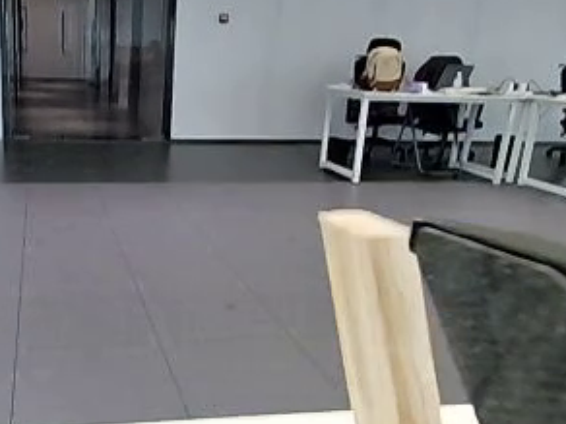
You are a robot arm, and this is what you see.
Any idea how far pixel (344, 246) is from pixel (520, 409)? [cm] 16.2 centimeters or so.
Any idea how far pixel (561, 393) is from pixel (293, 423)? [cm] 45.7 centimeters or so.
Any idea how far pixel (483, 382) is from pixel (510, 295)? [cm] 1.4 centimeters or so.
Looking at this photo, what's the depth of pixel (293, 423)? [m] I'd estimate 0.497 meters.
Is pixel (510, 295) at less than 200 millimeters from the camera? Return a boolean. true
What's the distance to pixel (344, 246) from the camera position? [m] The depth is 0.237 meters.
